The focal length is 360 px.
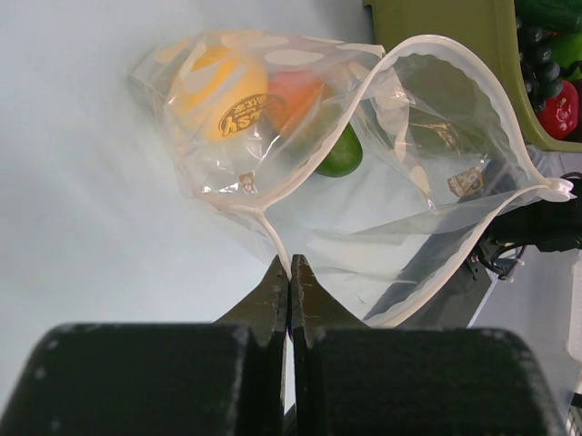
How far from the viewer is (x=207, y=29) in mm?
302

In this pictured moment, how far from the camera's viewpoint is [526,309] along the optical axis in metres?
0.607

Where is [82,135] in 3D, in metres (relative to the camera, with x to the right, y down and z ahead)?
(-0.146, -0.056, 0.245)

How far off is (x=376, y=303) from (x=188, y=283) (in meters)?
0.218

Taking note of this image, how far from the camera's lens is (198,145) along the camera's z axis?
0.923 feet

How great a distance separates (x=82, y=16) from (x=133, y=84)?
2.06 inches

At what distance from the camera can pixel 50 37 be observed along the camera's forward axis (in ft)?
0.773

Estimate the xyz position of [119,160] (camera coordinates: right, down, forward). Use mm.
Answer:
(-126, -41, 258)

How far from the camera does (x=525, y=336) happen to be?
0.602 meters

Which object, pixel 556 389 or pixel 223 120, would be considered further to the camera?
pixel 556 389

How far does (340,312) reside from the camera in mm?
87

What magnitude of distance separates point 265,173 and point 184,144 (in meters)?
0.068

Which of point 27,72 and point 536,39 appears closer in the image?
point 27,72

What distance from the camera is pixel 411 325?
0.440 metres

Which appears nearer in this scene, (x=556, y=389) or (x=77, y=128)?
(x=77, y=128)

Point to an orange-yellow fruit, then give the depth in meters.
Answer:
(223, 91), 0.284 meters

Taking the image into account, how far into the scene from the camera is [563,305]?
27.28 inches

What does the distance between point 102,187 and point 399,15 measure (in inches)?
13.24
